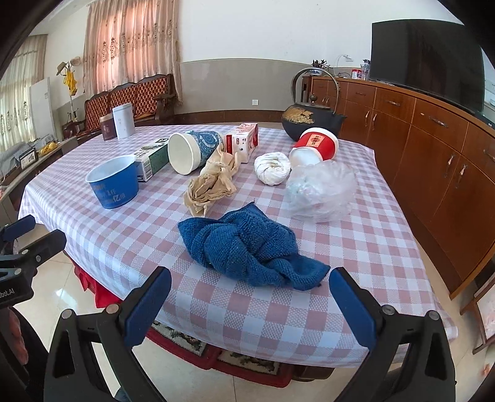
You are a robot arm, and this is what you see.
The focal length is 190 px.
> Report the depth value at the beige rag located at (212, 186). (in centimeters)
20.1 centimeters
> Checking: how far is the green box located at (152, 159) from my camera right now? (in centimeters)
27.9 centimeters
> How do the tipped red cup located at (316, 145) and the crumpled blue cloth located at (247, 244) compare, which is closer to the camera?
The crumpled blue cloth
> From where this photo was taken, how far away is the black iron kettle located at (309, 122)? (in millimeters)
358 millimeters
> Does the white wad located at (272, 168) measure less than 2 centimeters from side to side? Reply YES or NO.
NO
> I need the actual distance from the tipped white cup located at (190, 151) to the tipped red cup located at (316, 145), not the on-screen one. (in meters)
0.185 meters
